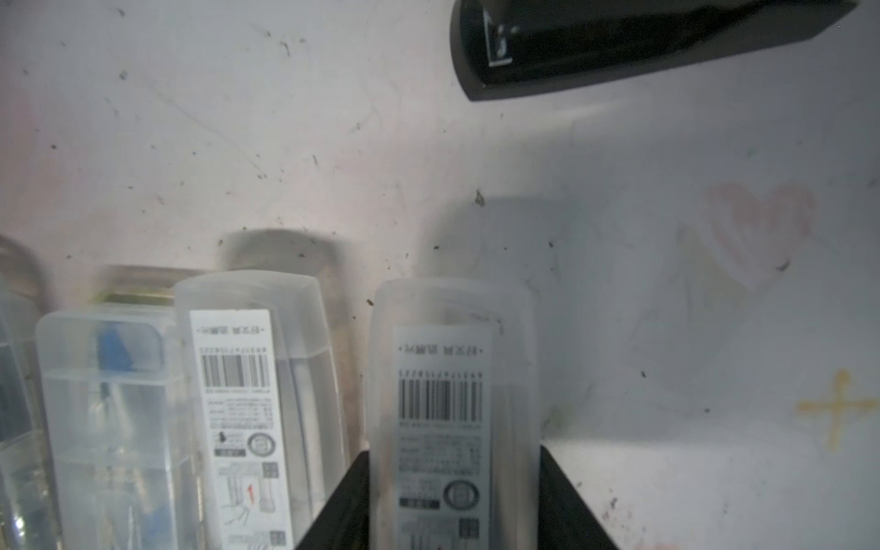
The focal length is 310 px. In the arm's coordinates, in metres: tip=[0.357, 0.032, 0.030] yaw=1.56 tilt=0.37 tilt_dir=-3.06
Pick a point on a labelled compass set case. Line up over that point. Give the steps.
Labelled compass set case: pixel (448, 381)
Going straight down, the gripper lands at: (444, 458)
Error right in the image ≈ 0.002 m
Error up in the image ≈ 0.033 m
Image right, in the arm's axes = (cos(yaw), sin(yaw)) = (cos(1.56), sin(1.56)) = (0.011, 1.000)
Image up, in the arm's axes = (-sin(yaw), cos(yaw)) = (-1.000, 0.011)
Move = error right × image right + error up × image up = 0.002 × (0.011, 1.000) + 0.033 × (-1.000, 0.011) = (-0.033, 0.002) m
Target = tip + move = (0.357, 0.032) + (-0.033, 0.002) = (0.324, 0.034) m
Length of the move = √((-0.033)² + 0.002²) = 0.033 m
Lined up before the move (within 0.02 m)? 0.033 ≥ 0.02, so no
